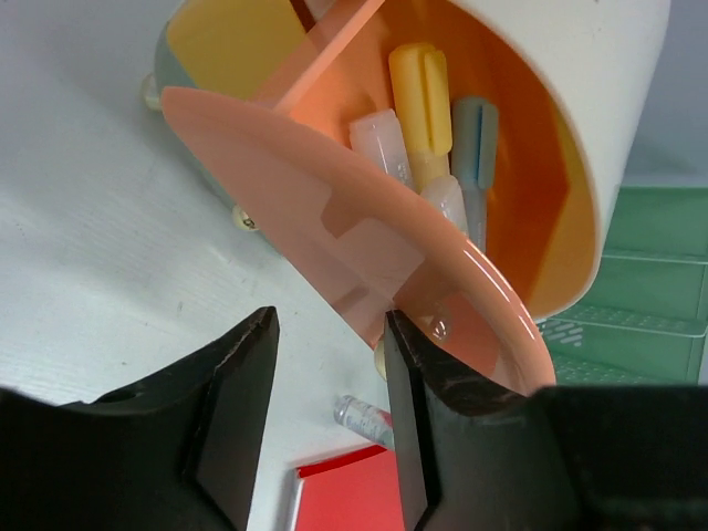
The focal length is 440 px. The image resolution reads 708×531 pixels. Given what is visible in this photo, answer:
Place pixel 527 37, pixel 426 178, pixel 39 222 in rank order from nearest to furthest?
pixel 527 37 → pixel 426 178 → pixel 39 222

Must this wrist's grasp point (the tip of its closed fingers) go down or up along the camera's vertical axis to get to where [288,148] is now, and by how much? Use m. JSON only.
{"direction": "up", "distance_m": 0.045}

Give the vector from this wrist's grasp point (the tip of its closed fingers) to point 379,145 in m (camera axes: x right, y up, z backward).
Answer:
(0.020, 0.069, -0.035)

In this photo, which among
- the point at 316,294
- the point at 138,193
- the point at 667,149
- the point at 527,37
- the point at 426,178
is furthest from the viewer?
the point at 667,149

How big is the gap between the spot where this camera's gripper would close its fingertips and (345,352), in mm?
314

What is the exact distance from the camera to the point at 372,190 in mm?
102

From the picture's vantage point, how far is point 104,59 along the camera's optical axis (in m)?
0.259

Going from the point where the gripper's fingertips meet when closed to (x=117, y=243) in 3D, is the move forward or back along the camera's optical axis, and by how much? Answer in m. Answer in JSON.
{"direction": "forward", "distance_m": 0.128}

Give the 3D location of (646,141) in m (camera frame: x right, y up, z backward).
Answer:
(0.337, 0.144, -0.480)

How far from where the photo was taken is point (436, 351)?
0.338 feet

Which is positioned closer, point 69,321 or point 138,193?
point 69,321

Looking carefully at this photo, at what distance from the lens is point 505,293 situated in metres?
0.109

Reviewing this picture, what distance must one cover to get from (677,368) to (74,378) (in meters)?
0.643

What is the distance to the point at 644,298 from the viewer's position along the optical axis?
1.813 ft

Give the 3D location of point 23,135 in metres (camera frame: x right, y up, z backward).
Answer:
(-0.176, 0.073, -0.235)

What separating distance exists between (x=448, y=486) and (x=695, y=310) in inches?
23.98

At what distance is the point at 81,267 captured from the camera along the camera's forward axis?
264 millimetres

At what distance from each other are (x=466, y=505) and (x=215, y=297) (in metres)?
0.298

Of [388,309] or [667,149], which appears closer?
[388,309]

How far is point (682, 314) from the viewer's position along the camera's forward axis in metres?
0.527

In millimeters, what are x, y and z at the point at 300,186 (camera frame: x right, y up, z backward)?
(-11, 21, -110)

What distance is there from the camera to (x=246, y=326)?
0.125 metres

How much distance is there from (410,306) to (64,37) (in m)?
0.254

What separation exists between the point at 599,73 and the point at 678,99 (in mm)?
363

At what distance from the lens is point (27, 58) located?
9.13 inches

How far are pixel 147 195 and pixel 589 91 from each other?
0.257 meters

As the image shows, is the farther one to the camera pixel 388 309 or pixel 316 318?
pixel 316 318
